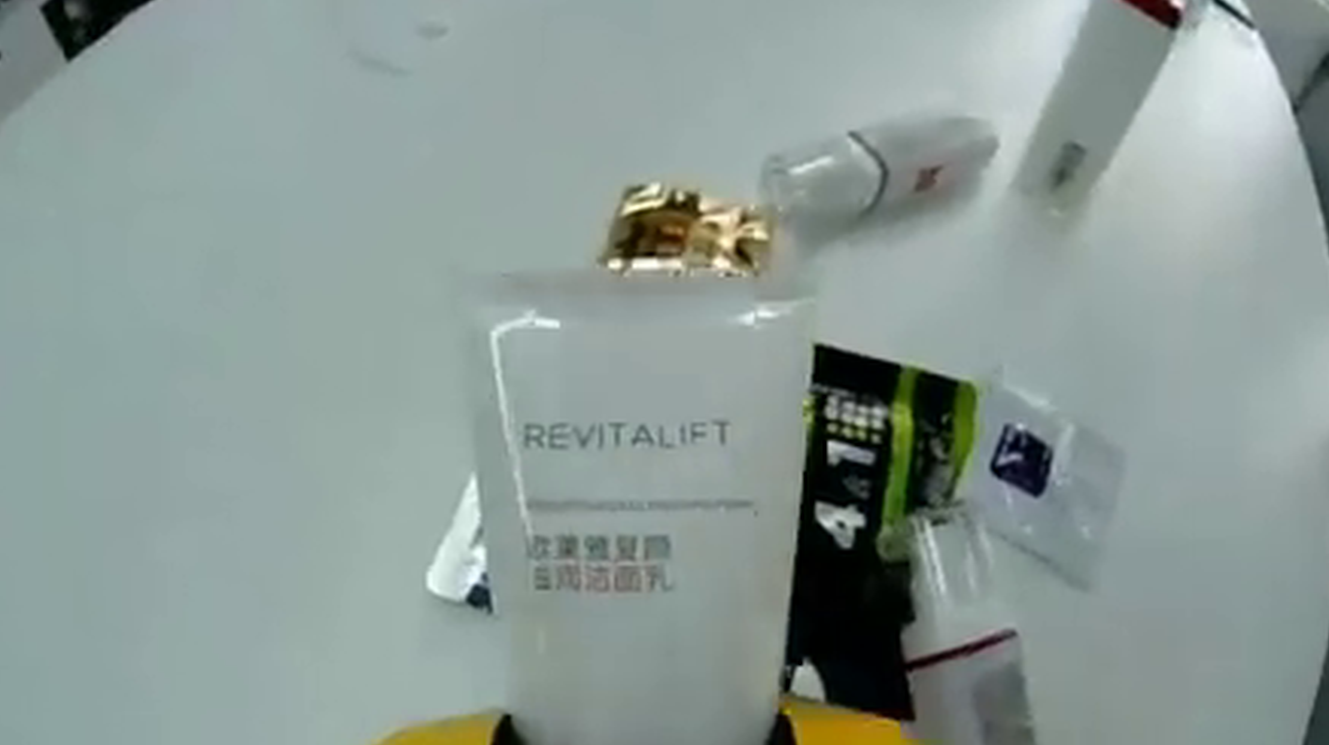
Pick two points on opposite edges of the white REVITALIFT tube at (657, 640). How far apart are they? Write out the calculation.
Actual span ≈ 4.1 cm
Edges: (511, 636), (782, 645)
Apparent span = sqrt((782 - 511)^2 + (645 - 636)^2) = 271 px
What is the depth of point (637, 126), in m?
0.28
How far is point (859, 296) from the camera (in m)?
0.23
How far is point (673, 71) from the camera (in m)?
0.30
